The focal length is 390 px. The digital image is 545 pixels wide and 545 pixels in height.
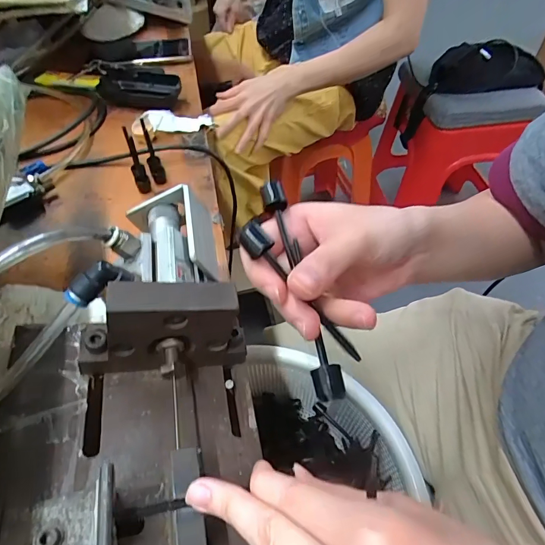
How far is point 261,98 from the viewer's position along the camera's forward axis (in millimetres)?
655

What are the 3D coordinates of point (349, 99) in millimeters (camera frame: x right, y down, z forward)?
(161, -364, 811)

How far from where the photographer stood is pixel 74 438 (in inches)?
8.58

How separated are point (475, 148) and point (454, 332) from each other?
721 millimetres

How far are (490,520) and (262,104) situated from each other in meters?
0.636

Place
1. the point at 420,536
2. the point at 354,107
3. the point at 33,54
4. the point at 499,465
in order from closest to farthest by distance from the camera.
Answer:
the point at 420,536, the point at 499,465, the point at 33,54, the point at 354,107

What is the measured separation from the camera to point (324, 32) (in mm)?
770

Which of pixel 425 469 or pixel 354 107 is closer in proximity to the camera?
pixel 425 469

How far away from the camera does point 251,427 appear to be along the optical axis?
0.249 meters

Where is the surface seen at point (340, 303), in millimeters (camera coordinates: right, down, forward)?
(34, 16, 193)

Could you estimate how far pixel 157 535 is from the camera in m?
0.198

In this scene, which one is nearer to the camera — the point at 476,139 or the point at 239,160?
the point at 239,160

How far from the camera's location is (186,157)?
1.503ft

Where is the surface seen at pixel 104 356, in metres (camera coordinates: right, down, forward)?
(-0.102, 0.051, 0.234)

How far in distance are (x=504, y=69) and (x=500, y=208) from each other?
0.773 meters

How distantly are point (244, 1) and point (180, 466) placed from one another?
66.86 inches

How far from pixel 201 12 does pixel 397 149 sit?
1304mm

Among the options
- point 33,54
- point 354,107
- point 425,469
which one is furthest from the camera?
point 354,107

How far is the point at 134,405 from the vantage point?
23.7 cm

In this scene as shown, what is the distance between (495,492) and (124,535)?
0.320m

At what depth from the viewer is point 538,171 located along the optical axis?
0.929 feet

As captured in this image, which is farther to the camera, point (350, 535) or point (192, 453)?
point (192, 453)

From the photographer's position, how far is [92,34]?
662mm
